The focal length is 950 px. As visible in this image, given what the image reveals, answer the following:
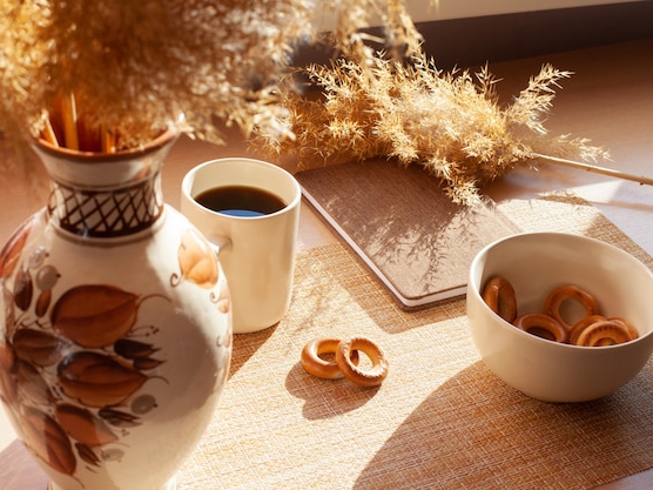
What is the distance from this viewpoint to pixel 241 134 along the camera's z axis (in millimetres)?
1191

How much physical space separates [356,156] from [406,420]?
439mm

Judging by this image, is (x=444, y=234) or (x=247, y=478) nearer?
(x=247, y=478)

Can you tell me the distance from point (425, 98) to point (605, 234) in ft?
0.83

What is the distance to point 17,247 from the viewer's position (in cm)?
57

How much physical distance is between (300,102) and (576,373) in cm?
56

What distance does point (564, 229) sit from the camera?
1045 mm

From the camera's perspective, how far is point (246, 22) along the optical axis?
1.50 feet

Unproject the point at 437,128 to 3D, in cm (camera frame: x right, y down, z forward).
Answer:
(13, -13, 108)

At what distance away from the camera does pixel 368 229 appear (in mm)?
1007

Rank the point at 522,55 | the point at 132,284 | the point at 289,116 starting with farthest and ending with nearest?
the point at 522,55, the point at 289,116, the point at 132,284

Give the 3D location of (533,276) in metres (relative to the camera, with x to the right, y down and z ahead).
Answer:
(0.19, 0.03, 0.86)

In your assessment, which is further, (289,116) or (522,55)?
(522,55)

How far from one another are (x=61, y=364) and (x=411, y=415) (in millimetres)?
333

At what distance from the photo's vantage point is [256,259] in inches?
32.0

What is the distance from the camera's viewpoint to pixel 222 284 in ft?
2.01

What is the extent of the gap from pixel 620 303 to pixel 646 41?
2.76ft

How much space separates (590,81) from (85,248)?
40.1 inches

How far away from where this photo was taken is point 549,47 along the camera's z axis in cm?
152

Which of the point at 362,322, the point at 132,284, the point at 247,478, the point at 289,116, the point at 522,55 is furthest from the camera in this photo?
the point at 522,55

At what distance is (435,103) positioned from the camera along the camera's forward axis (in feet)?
3.53

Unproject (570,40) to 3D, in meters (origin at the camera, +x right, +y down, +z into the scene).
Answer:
(0.39, -0.33, 1.54)
